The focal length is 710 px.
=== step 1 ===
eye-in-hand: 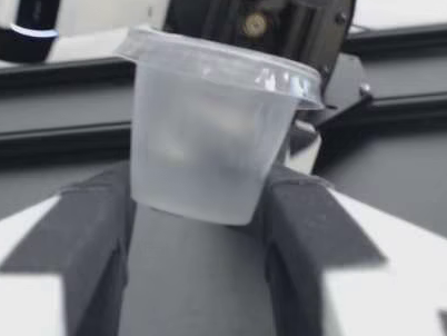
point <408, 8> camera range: 83.2 centimetres
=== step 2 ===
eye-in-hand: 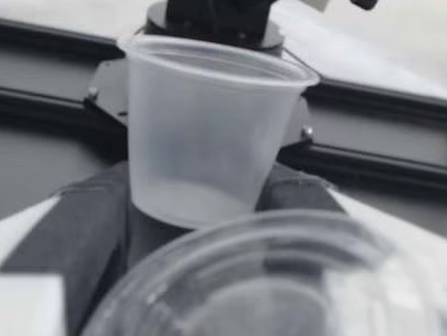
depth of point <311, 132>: 61.0 centimetres
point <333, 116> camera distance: 71.5 centimetres
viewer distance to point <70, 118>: 60.1 centimetres
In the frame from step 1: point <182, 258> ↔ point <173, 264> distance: 0.7 centimetres
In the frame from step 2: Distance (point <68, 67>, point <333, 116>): 27.2 centimetres
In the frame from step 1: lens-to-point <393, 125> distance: 58.6 centimetres
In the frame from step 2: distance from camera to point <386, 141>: 68.1 centimetres
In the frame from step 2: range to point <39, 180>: 51.3 centimetres
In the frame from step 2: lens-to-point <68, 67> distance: 71.0 centimetres
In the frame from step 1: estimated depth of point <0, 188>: 57.7 centimetres
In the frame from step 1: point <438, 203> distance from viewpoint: 48.3 centimetres
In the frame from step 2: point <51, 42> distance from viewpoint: 75.0 centimetres
